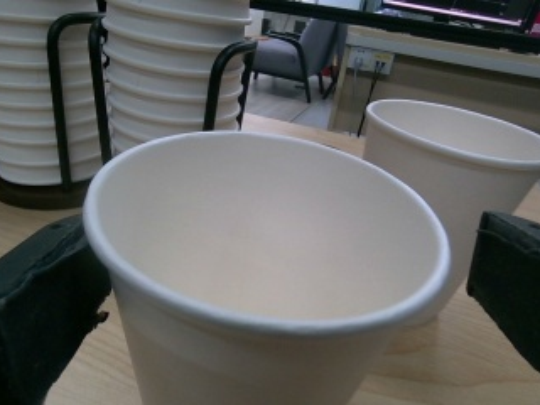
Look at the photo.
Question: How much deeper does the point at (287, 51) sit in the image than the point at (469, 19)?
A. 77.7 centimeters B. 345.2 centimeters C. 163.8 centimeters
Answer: C

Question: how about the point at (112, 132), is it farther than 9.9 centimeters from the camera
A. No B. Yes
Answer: B

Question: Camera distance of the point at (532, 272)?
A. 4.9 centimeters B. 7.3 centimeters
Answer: B

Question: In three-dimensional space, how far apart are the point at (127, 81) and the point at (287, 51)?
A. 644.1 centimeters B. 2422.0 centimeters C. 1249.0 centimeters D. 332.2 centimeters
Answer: D

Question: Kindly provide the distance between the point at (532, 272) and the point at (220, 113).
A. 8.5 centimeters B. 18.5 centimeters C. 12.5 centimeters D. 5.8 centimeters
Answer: B

